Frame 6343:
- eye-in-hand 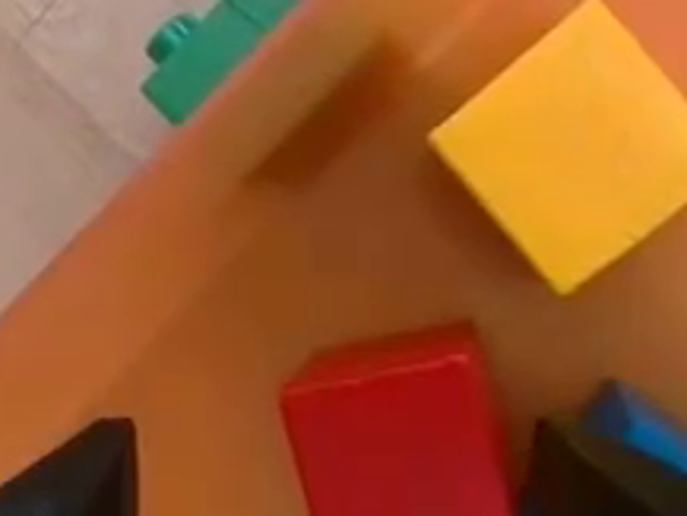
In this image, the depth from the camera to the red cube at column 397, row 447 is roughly six inches.
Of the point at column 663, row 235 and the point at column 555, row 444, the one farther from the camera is the point at column 663, row 235.
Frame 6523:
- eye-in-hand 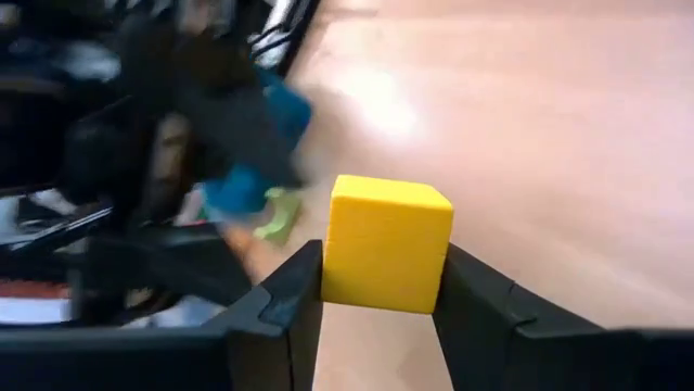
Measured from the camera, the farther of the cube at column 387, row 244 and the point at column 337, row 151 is the point at column 337, row 151.
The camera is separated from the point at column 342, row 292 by four inches.
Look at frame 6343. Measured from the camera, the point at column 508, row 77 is six inches away.
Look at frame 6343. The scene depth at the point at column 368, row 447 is six inches.
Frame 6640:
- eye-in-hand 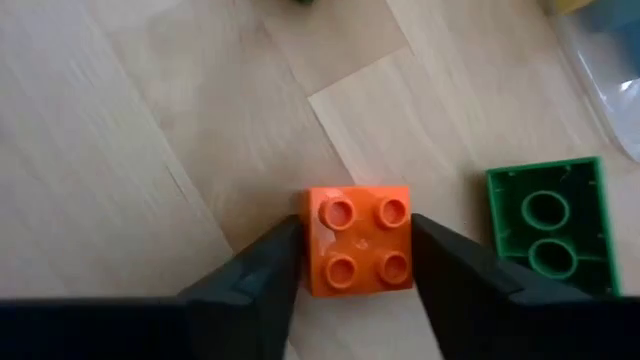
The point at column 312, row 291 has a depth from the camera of four inches.
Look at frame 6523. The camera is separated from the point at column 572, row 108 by nine inches.
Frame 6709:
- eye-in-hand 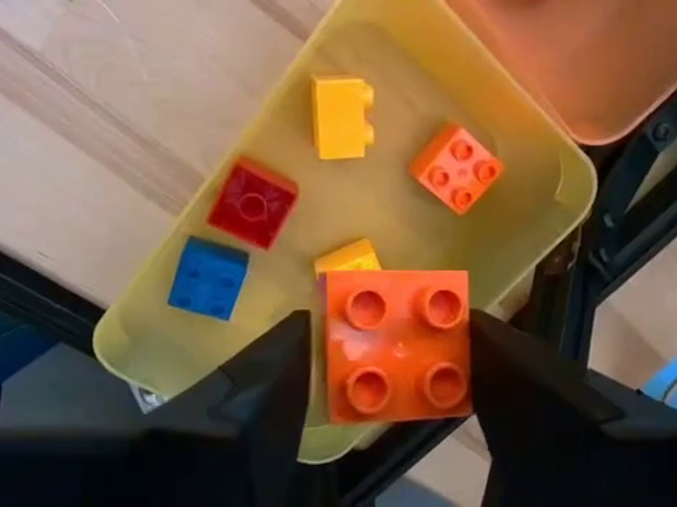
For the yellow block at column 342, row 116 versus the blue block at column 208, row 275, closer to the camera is the yellow block.
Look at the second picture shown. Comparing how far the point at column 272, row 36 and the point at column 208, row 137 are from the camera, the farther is the point at column 272, row 36.
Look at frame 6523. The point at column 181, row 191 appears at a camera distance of seven inches.
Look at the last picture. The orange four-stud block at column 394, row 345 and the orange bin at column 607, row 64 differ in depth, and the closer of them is the orange four-stud block.
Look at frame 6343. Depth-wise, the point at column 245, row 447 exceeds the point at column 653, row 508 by four inches.
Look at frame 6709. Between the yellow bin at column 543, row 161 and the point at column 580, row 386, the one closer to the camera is the point at column 580, row 386.
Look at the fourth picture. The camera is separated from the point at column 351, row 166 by nine inches.
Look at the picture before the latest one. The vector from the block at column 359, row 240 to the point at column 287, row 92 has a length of two inches.
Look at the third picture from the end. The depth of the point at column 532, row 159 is nine inches.
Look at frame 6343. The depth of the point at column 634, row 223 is six inches.
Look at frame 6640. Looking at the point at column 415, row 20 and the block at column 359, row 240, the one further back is the point at column 415, row 20.
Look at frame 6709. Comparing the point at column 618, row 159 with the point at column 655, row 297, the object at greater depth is the point at column 655, row 297.
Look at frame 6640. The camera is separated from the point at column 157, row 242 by four inches.
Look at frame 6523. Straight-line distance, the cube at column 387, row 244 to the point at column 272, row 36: twenty-three inches.
